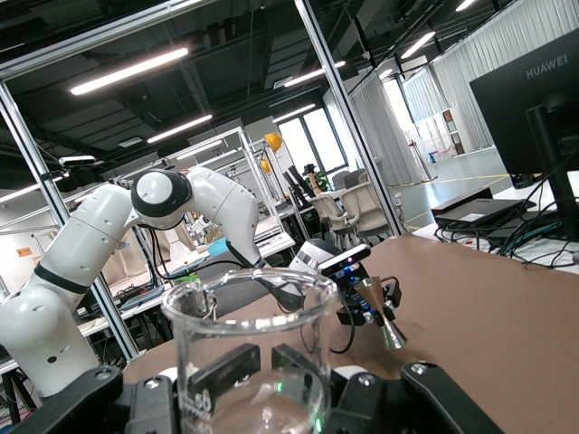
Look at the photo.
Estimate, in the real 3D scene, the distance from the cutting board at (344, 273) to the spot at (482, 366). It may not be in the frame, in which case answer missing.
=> missing
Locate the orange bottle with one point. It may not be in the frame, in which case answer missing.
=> missing
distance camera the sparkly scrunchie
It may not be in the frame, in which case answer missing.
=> missing
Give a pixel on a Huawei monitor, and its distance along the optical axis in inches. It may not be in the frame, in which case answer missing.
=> (534, 100), 34.2 inches
